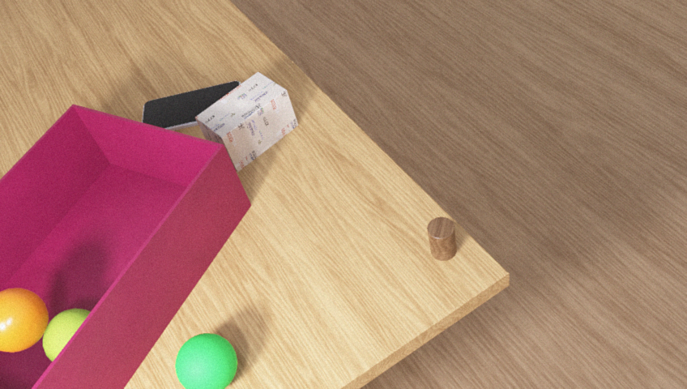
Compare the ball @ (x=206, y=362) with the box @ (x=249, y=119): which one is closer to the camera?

the ball

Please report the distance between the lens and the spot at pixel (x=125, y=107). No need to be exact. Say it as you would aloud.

one hundred fourteen centimetres

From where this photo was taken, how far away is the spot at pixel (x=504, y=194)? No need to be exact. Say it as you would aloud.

one hundred seventy-four centimetres

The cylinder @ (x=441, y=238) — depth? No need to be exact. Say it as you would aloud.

eighty centimetres

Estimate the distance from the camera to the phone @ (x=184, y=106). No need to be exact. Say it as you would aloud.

one hundred ten centimetres

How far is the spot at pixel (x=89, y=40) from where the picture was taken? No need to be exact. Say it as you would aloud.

one hundred twenty-eight centimetres

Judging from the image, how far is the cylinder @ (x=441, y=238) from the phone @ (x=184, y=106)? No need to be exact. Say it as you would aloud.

fifty centimetres

